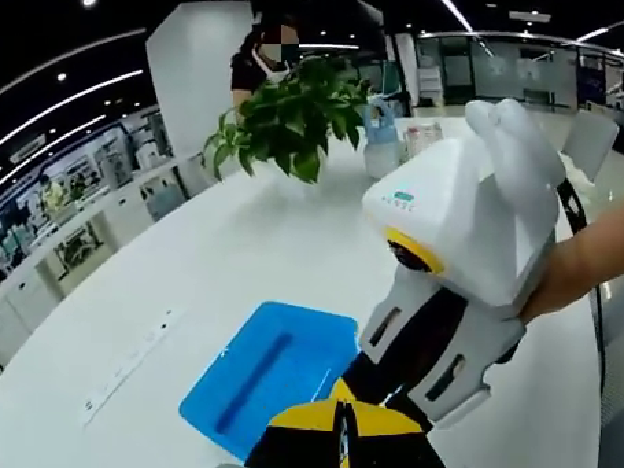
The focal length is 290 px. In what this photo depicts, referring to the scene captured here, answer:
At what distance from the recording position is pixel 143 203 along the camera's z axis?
240.4cm

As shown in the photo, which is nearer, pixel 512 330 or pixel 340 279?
pixel 512 330

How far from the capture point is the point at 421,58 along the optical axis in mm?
4561

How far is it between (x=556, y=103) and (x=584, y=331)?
6113 mm

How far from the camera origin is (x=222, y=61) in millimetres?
2659

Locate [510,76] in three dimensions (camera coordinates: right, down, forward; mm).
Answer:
(3613, -3135, 3926)

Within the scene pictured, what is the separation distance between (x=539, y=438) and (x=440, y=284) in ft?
0.656

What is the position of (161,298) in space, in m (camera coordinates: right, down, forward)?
(-0.301, 0.119, 0.505)

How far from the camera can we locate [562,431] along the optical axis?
137 millimetres

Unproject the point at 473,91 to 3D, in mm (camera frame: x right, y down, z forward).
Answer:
(2983, -2834, 4434)

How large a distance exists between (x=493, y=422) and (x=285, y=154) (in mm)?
593

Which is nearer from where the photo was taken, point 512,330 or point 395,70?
point 512,330

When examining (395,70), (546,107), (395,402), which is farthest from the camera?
(546,107)

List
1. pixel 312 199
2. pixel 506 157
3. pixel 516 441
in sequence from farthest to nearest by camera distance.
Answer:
pixel 312 199 > pixel 516 441 > pixel 506 157

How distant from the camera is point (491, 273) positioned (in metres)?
0.087

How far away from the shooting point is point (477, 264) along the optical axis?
8.7 centimetres

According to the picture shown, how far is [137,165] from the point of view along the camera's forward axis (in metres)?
3.197

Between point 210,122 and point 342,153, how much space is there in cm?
238.3

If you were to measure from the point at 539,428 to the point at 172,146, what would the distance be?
3.974 m

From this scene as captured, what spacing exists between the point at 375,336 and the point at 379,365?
18mm

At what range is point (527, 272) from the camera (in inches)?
3.37

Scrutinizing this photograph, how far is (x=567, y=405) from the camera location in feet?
0.510

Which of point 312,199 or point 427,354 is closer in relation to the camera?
point 427,354
